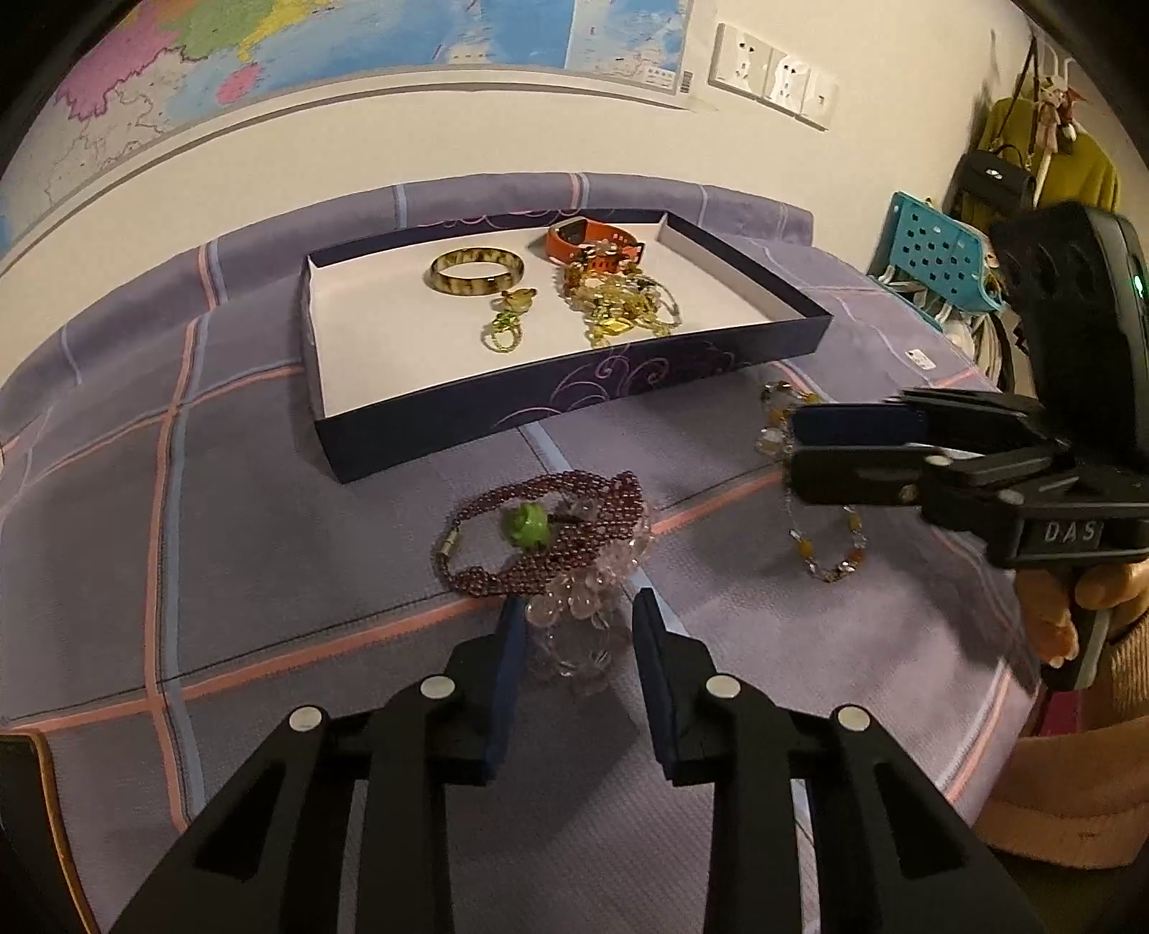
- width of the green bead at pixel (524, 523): 0.015 m
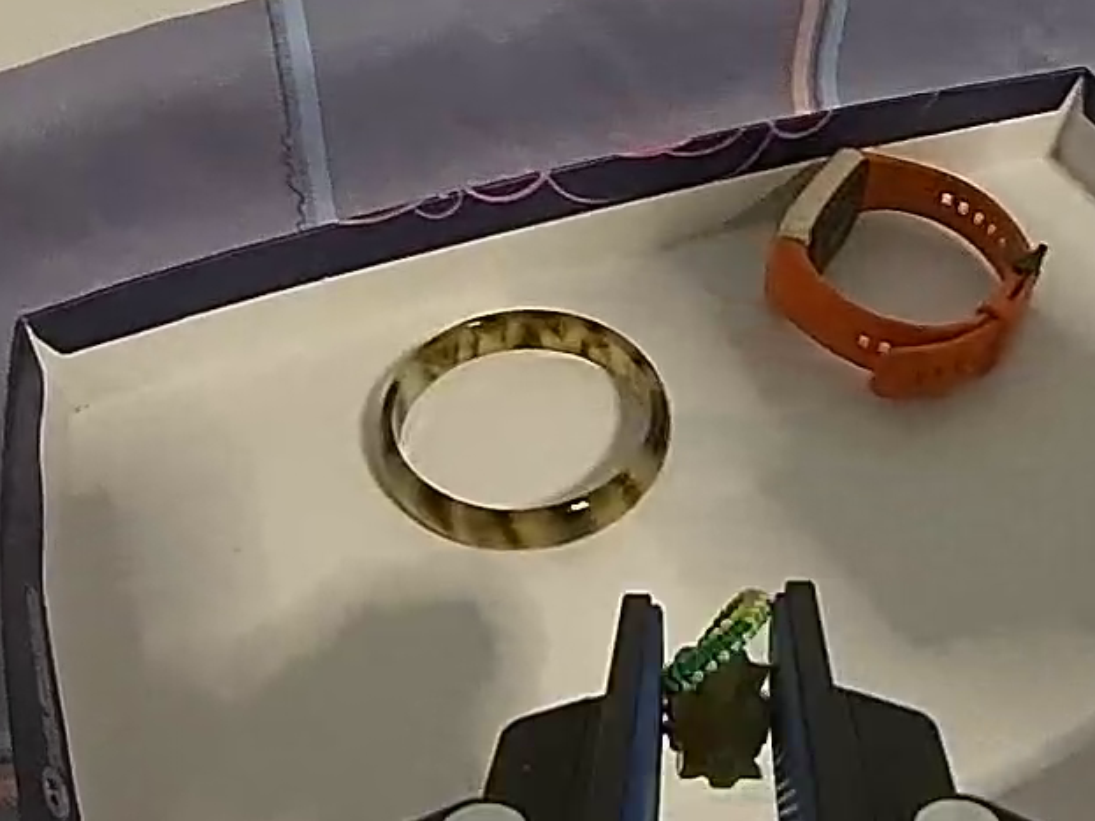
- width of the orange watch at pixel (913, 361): 0.063 m
